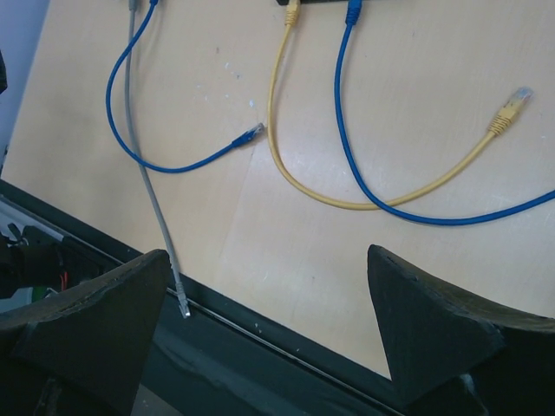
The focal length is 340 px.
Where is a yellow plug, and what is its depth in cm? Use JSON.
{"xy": [507, 114], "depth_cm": 29.7}
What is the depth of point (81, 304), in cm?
8.6
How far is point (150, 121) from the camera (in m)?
0.479
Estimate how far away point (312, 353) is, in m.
0.359
